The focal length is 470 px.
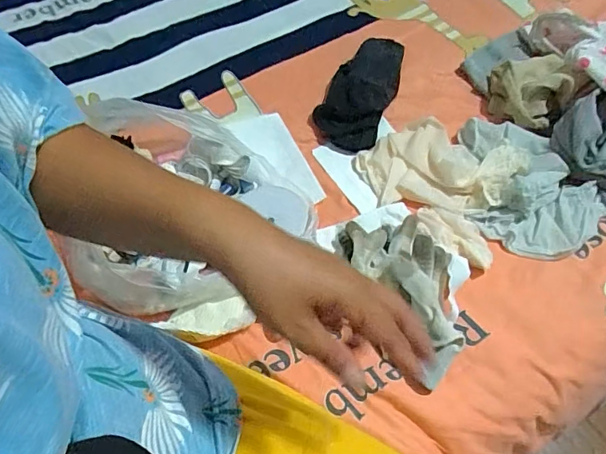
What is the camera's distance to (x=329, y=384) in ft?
1.752

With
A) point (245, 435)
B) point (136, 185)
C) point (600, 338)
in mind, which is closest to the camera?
point (136, 185)

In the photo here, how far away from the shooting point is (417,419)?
521 millimetres

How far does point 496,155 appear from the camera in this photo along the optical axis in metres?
0.671

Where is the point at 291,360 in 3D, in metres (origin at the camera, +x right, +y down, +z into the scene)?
(-0.014, 0.156, 0.551)

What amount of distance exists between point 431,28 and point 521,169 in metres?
0.332

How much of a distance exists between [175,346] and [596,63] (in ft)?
2.142

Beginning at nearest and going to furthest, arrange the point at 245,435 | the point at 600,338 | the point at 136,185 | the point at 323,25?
the point at 136,185
the point at 245,435
the point at 600,338
the point at 323,25

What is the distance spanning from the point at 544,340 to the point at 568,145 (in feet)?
0.902

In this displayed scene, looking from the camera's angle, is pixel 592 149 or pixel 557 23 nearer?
pixel 592 149

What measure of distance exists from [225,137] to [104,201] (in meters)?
0.343

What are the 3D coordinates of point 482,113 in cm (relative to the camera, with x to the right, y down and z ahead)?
(28.4, -17.9, 74.1)

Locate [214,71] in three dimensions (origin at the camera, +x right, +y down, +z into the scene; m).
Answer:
(-0.156, -0.274, 0.826)

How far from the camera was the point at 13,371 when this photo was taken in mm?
244

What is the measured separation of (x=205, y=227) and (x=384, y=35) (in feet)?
2.155

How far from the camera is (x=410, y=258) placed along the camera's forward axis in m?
0.576

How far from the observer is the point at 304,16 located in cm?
89.2

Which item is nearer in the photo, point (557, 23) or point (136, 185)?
point (136, 185)

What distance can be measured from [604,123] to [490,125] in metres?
0.148

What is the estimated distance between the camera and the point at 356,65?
2.493 ft

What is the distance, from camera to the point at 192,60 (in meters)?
0.869

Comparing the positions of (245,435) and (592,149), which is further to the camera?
(592,149)

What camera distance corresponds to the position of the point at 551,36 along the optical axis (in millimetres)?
740
